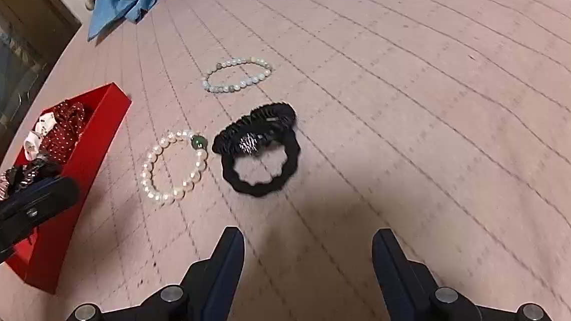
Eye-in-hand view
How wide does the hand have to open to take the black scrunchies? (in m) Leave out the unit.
0.055
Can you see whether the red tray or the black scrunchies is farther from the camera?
red tray
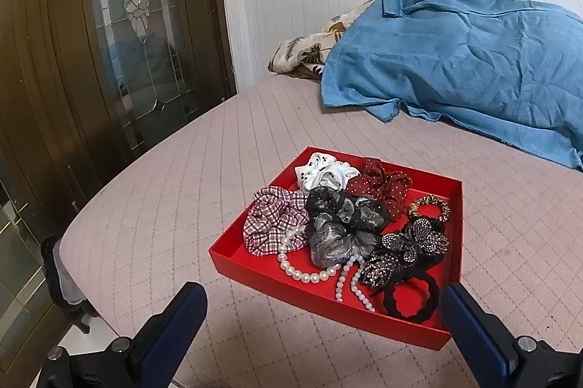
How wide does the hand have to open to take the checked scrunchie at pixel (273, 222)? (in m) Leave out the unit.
0.054
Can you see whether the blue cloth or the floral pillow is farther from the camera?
floral pillow
